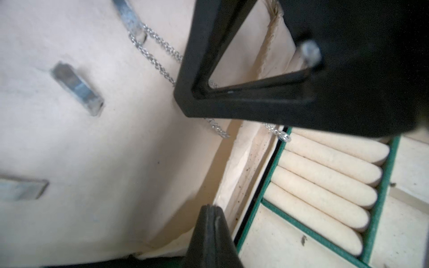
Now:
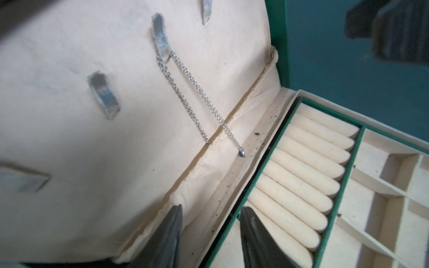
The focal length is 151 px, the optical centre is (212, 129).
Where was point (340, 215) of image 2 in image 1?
[394, 184]
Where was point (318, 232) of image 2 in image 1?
[366, 208]
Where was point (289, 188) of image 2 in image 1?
[320, 161]
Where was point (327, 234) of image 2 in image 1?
[378, 209]
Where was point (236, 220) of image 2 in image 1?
[261, 204]
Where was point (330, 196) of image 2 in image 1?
[376, 163]
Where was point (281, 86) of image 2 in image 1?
[295, 45]
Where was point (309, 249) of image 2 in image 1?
[356, 229]
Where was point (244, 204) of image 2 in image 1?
[268, 187]
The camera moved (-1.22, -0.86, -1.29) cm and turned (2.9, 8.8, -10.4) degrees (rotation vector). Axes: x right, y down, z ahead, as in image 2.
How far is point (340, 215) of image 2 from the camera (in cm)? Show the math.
Match in image 1: (394, 184)
Lens distortion: small, but non-square pixels can throw off triangulation
Estimated depth ≈ 12.2 cm
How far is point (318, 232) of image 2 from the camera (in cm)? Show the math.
Match in image 1: (366, 208)
Lens distortion: small, but non-square pixels can throw off triangulation
Estimated depth ≈ 12.2 cm
